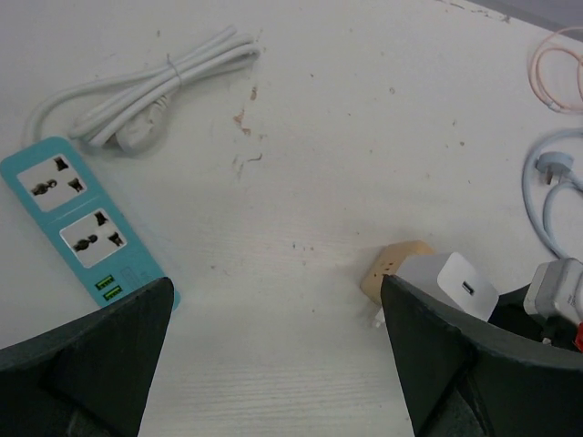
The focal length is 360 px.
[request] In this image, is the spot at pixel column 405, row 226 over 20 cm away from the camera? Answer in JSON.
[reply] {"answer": true}
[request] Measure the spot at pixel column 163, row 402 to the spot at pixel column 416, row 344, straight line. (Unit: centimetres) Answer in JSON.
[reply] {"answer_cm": 25.1}
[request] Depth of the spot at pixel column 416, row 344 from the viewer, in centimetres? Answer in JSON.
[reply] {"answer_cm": 10.7}
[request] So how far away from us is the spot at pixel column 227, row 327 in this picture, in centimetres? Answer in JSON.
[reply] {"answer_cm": 30.6}
